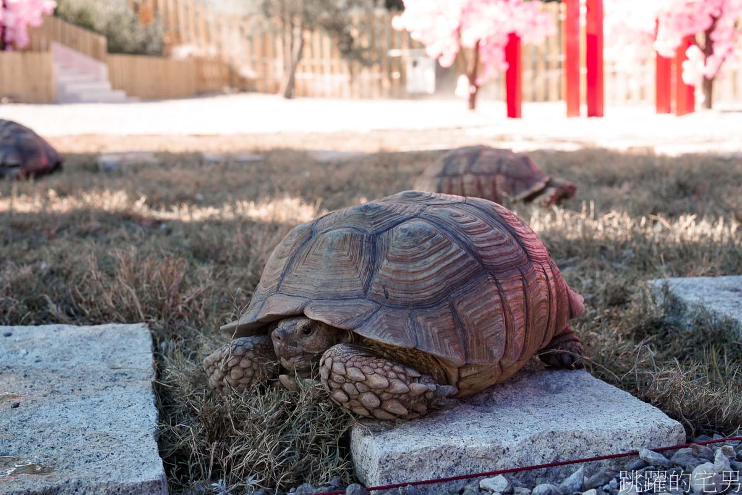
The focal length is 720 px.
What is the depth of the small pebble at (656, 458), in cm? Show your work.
Edges: (638, 453), (670, 463)
True size ≈ 8.3 cm
Size in pixels = sqrt((670 - 638)^2 + (463 - 453)^2) = 34 px
Distance from the camera = focal length * true size / size in pixels = 720 * 8.3 / 34 = 175.8 cm
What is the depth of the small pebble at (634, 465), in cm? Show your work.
Edges: (624, 470), (646, 462)
True size ≈ 6.0 cm
Size in pixels = sqrt((646 - 624)^2 + (470 - 462)^2) = 23 px
Distance from the camera = focal length * true size / size in pixels = 720 * 6.0 / 23 = 187.8 cm
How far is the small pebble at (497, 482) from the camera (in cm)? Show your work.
Edges: (479, 486), (510, 483)
True size ≈ 7.5 cm
Size in pixels = sqrt((510 - 479)^2 + (486 - 483)^2) = 31 px
Distance from the camera = focal length * true size / size in pixels = 720 * 7.5 / 31 = 174.2 cm
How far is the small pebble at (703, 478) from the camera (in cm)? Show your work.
Edges: (706, 462), (706, 493)
True size ≈ 7.0 cm
Size in pixels = 493 - 462 = 31 px
Distance from the camera = focal length * true size / size in pixels = 720 * 7.0 / 31 = 162.6 cm
